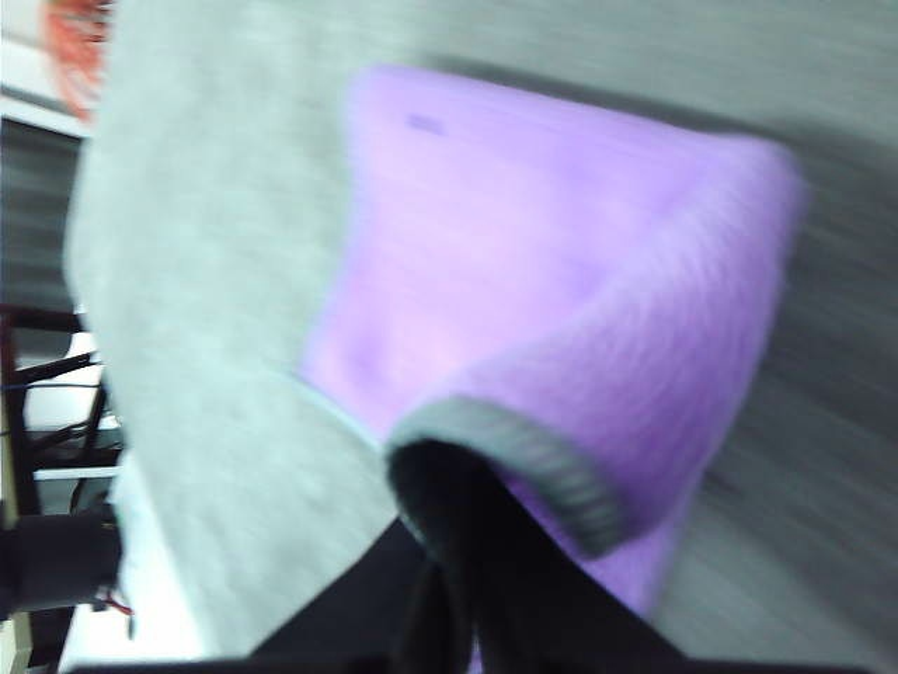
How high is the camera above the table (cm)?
13.3 centimeters
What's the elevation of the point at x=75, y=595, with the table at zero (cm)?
2.8 centimeters
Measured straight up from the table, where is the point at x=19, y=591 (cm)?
5.9 centimeters
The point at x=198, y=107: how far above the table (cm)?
0.0 centimeters
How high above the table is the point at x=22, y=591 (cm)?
5.7 centimeters
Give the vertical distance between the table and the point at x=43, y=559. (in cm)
4.6 centimeters
